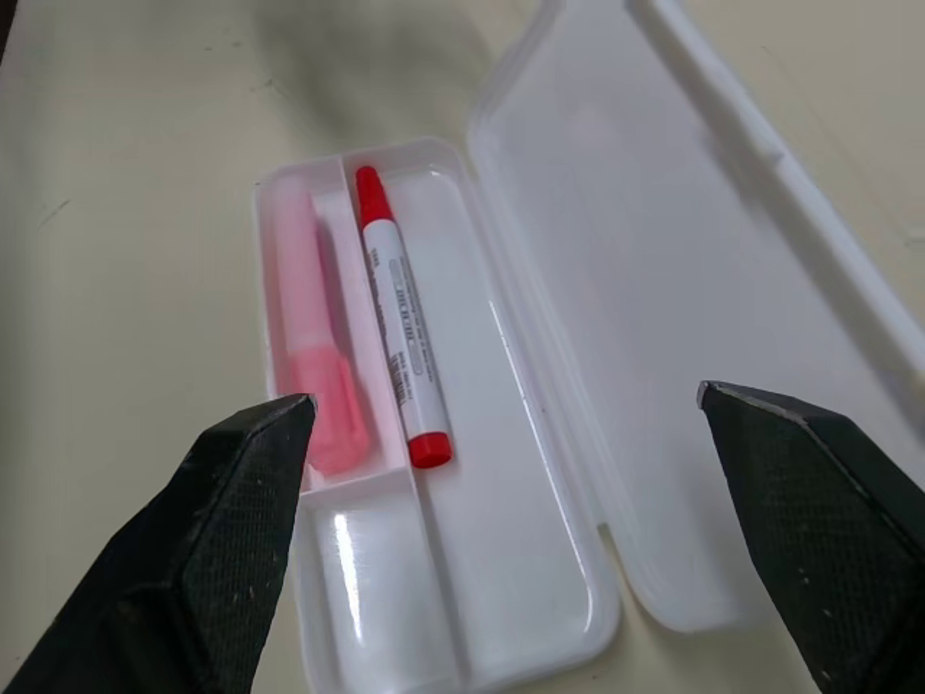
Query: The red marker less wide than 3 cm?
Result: yes
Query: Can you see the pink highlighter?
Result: yes
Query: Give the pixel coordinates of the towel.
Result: No towel in view, so I can't say.
